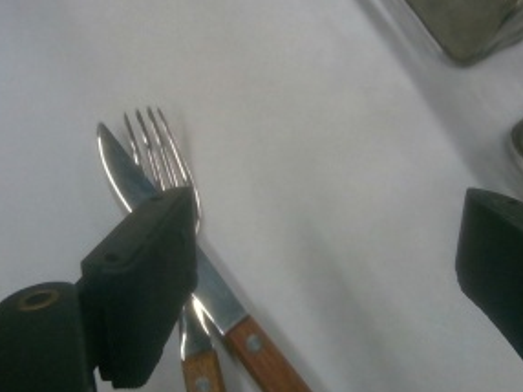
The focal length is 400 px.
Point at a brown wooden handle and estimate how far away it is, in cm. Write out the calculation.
Location: (275, 376)
Endpoints: (256, 380), (284, 357)
Span in pixels = sqrt((284 - 256)^2 + (380 - 357)^2) = 36 px
Physical span: about 1.3 cm
Distance = focal length * physical span / span in pixels = 400 * 1.3 / 36 = 14.4 cm
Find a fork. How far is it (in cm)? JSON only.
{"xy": [158, 158], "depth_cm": 18.5}
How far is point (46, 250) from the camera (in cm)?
17.2
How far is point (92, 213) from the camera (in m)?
0.177
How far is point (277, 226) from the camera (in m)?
0.176
